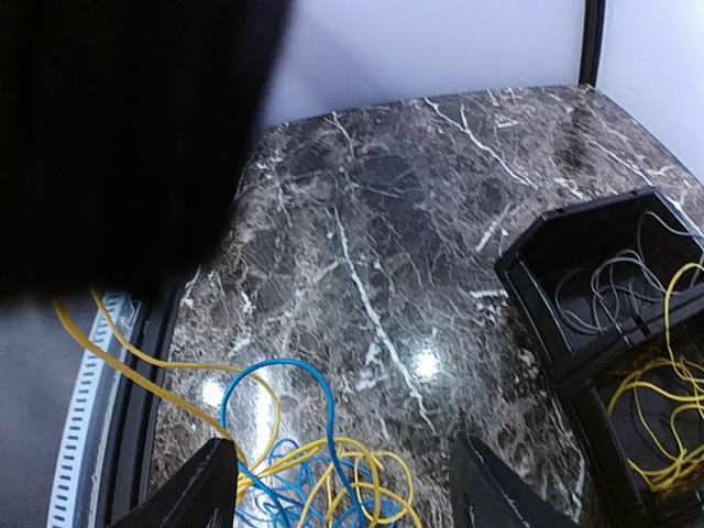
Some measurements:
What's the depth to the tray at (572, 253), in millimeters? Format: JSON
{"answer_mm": 303}
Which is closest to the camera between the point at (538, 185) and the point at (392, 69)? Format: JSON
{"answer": "point at (538, 185)"}
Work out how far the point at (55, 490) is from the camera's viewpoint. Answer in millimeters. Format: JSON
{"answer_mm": 252}
